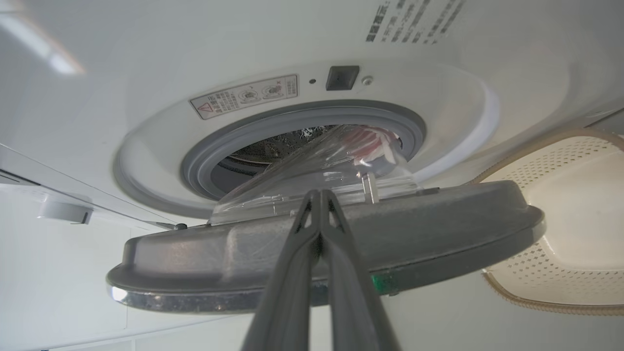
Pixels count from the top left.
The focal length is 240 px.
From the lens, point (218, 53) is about 118 mm away.
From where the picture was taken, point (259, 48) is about 118 mm away.
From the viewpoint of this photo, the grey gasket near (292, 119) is 183 mm away.
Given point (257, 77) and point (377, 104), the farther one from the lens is point (377, 104).
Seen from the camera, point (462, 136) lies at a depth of 252 mm.
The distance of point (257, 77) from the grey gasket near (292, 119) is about 49 mm.
